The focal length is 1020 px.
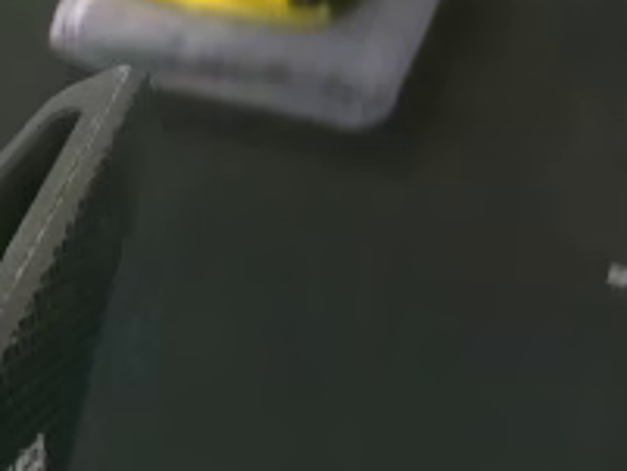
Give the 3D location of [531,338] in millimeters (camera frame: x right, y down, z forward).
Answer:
(82, 38, 372)

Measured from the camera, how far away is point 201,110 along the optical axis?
1.541 ft

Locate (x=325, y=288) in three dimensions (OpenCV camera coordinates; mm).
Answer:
(6, 20, 395)

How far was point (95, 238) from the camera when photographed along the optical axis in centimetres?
10.5

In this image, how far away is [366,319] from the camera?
0.384m

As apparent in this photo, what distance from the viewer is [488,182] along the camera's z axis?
1.407 ft

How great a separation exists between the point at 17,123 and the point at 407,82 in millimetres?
176

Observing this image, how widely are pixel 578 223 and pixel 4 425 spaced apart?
13.77 inches

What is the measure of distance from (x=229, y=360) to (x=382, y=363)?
0.055m

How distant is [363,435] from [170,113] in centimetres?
19.0

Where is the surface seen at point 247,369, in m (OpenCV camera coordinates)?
(-0.022, 0.047, 0.372)

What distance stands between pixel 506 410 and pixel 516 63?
195mm

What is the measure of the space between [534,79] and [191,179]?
0.548ft

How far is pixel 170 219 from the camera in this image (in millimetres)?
425

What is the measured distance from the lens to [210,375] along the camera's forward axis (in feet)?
1.219

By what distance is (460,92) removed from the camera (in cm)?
47.0

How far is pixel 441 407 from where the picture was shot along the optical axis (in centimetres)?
35.6

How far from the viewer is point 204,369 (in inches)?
14.72
